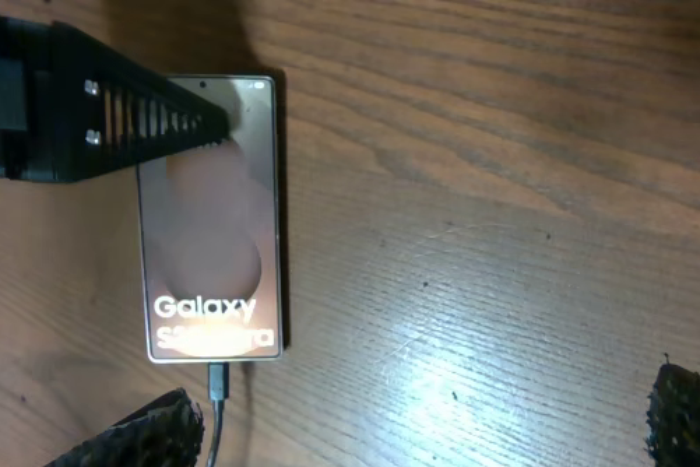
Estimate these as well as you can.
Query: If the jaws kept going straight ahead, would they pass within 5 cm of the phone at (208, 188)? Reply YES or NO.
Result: NO
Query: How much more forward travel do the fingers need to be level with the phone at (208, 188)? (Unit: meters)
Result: Along the gripper's pointing direction, the phone at (208, 188) lies ahead of the fingertips by 0.178 m.
